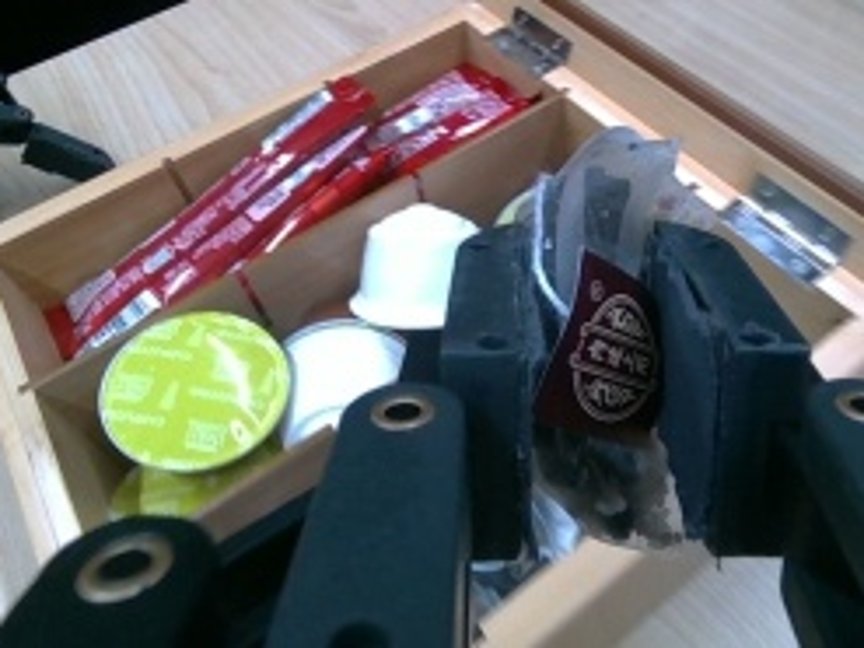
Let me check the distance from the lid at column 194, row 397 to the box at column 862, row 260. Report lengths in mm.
205 mm

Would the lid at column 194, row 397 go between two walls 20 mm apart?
no

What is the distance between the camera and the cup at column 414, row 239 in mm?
254 mm

